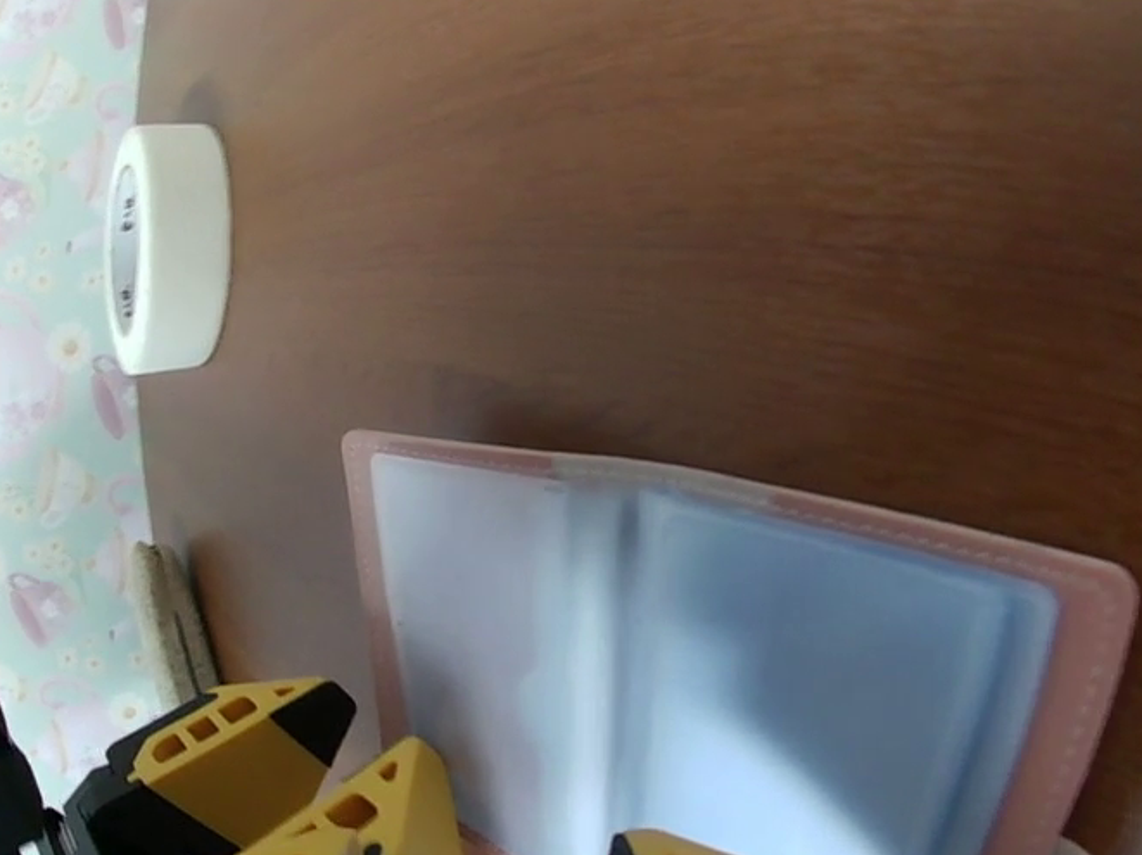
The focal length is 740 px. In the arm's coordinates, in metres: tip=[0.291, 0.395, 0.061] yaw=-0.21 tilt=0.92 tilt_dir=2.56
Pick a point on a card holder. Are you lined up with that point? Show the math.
Card holder: pixel (707, 657)
Going straight down, the gripper lands at: (709, 740)
Gap right in the picture ≈ -0.002 m
Gap up in the picture ≈ 0.015 m
Picture right, in the arm's axes = (cos(yaw), sin(yaw)) = (cos(-0.21), sin(-0.21)) = (0.978, -0.208)
Picture up, in the arm's axes = (-sin(yaw), cos(yaw)) = (0.208, 0.978)
Move = gap right × picture right + gap up × picture up = -0.002 × (0.978, -0.208) + 0.015 × (0.208, 0.978) = (0.001, 0.015) m
New position = tip + move = (0.291, 0.395) + (0.001, 0.015) = (0.292, 0.410) m
Length of the move = √(0.001² + 0.015²) = 0.015 m
Lined up (within 0.02 m)? 0.015 < 0.02, so yes
